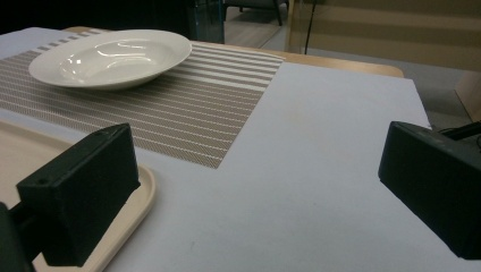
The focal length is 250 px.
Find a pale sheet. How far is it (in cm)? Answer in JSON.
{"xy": [318, 170], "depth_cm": 21.8}
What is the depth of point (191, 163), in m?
0.226
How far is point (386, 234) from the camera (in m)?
0.169
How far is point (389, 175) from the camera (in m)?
0.083
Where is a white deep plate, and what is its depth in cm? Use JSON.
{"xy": [108, 56], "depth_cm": 40.2}
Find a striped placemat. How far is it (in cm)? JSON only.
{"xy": [187, 113], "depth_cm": 29.0}
